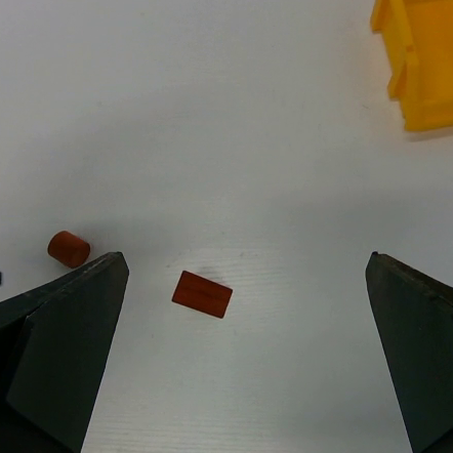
1. Suppose the picture is reflected across a vertical line. Would the wedge then sit to the right or left of the round block seen at x=69, y=248?
left
2. If the arm on the image's right takes whichever of the two is further right, which does it take, the wedge or the round block seen at x=69, y=248?
the wedge
